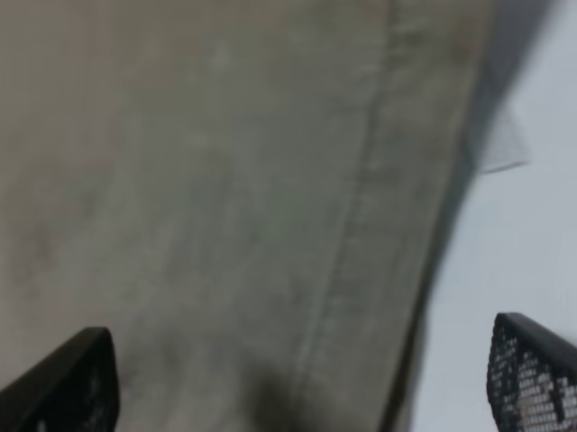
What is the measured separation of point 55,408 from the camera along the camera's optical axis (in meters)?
0.089

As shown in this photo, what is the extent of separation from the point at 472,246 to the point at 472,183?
15mm

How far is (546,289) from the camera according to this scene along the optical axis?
12.4 cm

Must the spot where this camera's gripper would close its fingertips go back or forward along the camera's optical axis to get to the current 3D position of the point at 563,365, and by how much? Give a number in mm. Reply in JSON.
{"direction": "back", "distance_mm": 26}

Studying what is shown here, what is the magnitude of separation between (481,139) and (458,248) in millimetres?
26

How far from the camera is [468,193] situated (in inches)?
5.08

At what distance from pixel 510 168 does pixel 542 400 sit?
0.051m

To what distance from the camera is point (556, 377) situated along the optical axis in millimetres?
96

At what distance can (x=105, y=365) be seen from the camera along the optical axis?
109mm

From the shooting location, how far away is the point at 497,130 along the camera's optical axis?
0.413ft

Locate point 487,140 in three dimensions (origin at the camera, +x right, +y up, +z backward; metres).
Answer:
(0.047, 0.018, -0.127)

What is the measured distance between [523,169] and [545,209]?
1.0cm

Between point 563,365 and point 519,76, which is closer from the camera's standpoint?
point 563,365

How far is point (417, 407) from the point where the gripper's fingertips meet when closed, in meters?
0.036

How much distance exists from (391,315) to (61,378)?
7.6cm

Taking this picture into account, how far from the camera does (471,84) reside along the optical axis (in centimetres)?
12.5

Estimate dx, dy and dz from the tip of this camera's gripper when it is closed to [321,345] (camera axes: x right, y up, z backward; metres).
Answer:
(0.004, -0.002, -0.020)

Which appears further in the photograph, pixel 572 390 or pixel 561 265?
pixel 561 265

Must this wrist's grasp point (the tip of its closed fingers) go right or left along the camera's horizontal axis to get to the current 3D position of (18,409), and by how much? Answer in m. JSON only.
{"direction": "left", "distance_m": 0.045}

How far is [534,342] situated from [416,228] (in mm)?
38

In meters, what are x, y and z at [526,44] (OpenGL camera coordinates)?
(0.054, 0.039, -0.123)

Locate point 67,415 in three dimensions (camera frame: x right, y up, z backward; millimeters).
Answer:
(-37, -33, -93)

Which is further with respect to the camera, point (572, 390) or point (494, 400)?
point (494, 400)

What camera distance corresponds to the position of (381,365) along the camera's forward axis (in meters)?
0.135

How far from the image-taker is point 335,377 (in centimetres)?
13.9
